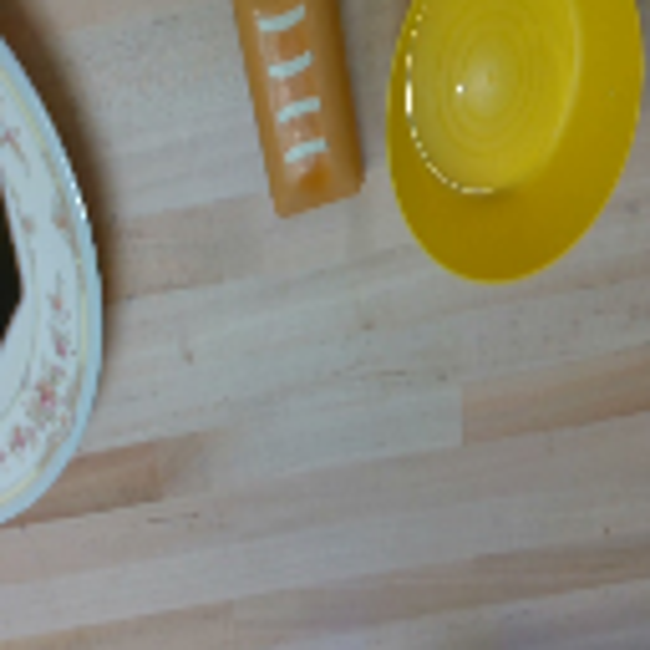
[request] How far away from the viewer does the spot at pixel (38, 550) sit (centimetres)? Number only.
[reply] 40.4
[request] How far is the spot at pixel (439, 22) from me, looking through this camera (centimetres)? Number only.
[reply] 30.5
[request] Checking: how far is the spot at pixel (33, 276) from my camera right now (centimetres)? Number only.
[reply] 33.7
[request] From this vantage point, how far off is the spot at pixel (398, 276) (centimetres)? Number only.
[reply] 34.5
[request] Need depth of the spot at pixel (581, 104) from the camera. Report lengths in centimetres. Number only.
[reply] 31.2
